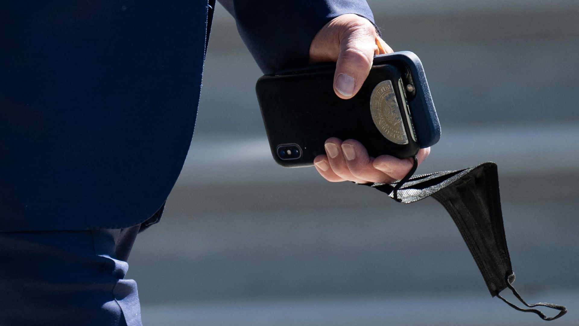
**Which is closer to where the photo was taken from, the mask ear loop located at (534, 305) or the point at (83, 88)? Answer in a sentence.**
The closer one is the point at (83, 88).

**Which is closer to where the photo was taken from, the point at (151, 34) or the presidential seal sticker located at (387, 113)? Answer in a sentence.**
The closer one is the point at (151, 34).

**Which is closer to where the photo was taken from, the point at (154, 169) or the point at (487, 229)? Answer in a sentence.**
The closer one is the point at (154, 169).

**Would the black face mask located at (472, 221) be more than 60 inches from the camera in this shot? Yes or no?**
no

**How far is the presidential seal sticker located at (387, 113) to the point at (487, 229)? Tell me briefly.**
Around 5.9 inches.

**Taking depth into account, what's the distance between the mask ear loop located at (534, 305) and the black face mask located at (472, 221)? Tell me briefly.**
~3.9 inches

